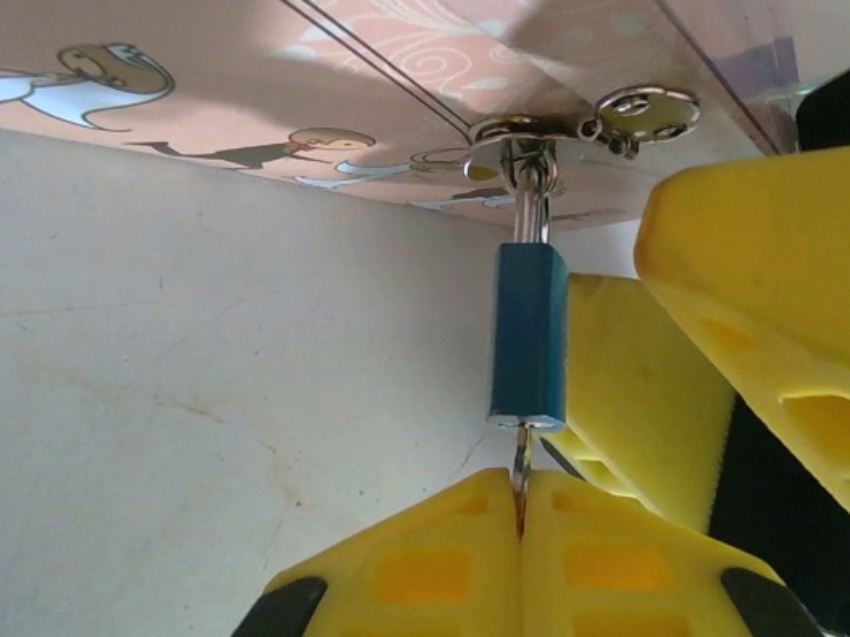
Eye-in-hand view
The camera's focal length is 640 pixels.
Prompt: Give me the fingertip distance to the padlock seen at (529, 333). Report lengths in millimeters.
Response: 27 mm.

